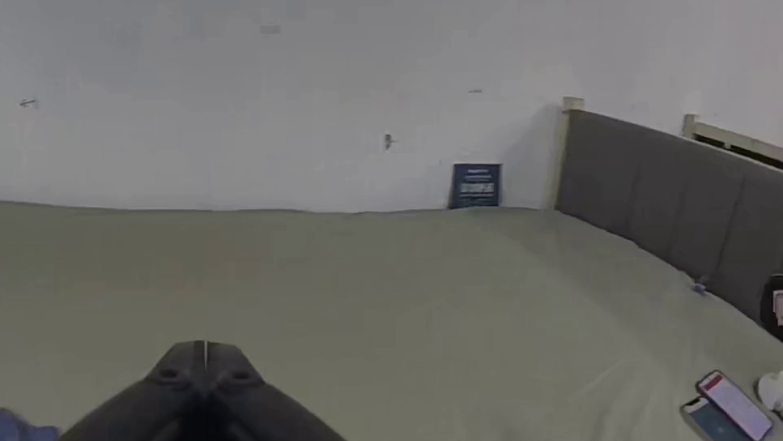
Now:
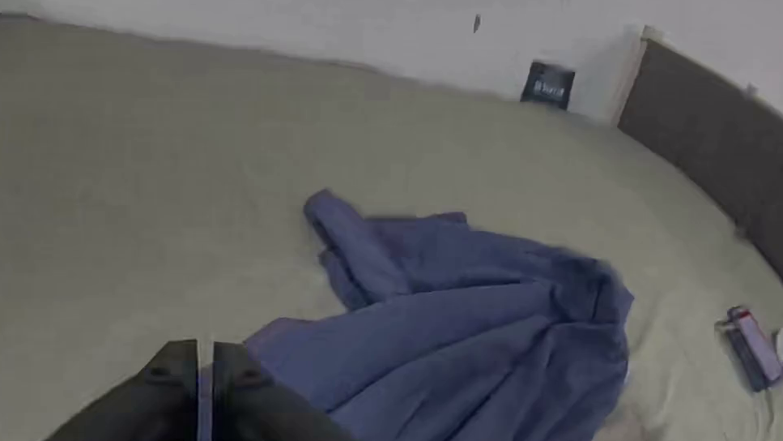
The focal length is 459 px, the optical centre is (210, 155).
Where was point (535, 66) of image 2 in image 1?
[458, 169]
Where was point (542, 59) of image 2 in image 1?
[464, 160]
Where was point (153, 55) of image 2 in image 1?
[58, 231]
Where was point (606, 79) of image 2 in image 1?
[534, 163]
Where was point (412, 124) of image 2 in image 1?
[319, 272]
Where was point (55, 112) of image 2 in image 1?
out of view
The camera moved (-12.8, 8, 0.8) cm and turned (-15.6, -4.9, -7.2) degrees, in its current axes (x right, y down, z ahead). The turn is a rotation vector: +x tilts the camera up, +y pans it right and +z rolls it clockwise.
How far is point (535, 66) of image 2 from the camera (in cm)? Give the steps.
Same point in image 1: (458, 169)
Lens distortion: too large to triangulate
Depth by eye ~ 112.2 cm
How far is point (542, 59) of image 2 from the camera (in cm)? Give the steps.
Same point in image 1: (464, 160)
Lens distortion: too large to triangulate
Depth by eye ~ 111.0 cm
